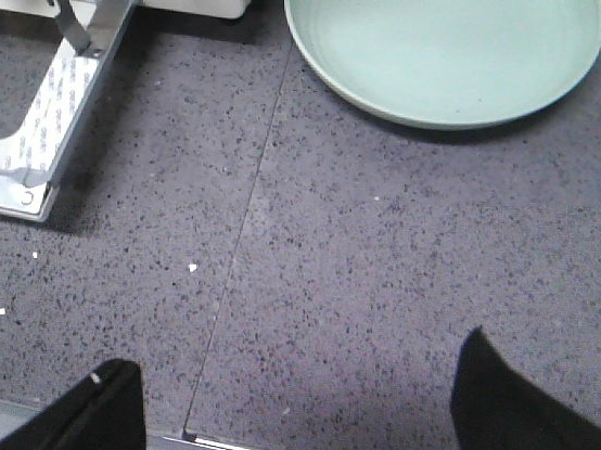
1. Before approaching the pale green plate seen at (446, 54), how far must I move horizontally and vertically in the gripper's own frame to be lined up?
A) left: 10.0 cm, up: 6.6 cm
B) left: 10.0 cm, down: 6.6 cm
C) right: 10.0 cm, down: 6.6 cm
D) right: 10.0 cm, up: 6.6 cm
D)
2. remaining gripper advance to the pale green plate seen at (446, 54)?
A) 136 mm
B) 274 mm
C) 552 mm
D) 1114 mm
B)
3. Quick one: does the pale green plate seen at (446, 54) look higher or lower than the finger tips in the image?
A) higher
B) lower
A)
